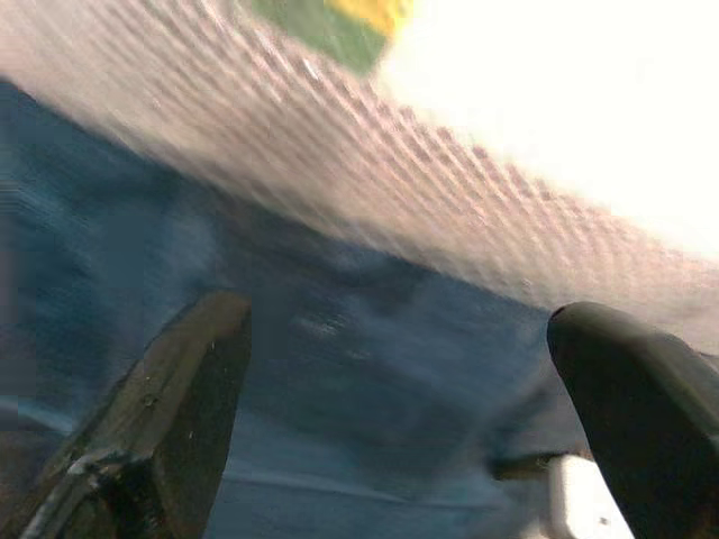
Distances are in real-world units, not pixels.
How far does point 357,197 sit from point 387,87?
1.86 inches

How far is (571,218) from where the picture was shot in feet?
0.582

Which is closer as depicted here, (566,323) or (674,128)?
(566,323)

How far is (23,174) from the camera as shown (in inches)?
7.63

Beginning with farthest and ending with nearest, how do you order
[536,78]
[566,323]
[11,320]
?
[11,320] > [536,78] > [566,323]

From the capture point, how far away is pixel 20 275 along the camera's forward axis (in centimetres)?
23.8

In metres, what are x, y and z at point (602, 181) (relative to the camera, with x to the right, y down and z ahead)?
(0.085, -0.031, 0.162)

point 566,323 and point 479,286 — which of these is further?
point 479,286

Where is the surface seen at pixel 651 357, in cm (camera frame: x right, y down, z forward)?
(4.5, 1.4, 7.2)

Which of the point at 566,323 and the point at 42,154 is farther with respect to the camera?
the point at 42,154

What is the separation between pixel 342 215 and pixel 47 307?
7.20 inches

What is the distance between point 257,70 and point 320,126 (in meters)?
0.025

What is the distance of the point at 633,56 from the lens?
12.8 cm

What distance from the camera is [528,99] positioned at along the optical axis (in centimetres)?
13.7

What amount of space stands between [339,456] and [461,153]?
0.247 metres

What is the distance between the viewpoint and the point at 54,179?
192 mm

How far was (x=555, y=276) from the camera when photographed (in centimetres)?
21.0

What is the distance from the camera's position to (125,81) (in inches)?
5.77

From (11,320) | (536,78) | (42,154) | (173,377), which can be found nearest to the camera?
(173,377)

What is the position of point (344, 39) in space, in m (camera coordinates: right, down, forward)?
(-0.005, -0.063, 0.127)

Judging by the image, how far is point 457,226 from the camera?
0.183 m

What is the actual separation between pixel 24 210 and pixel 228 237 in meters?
0.098

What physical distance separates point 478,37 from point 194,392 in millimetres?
113
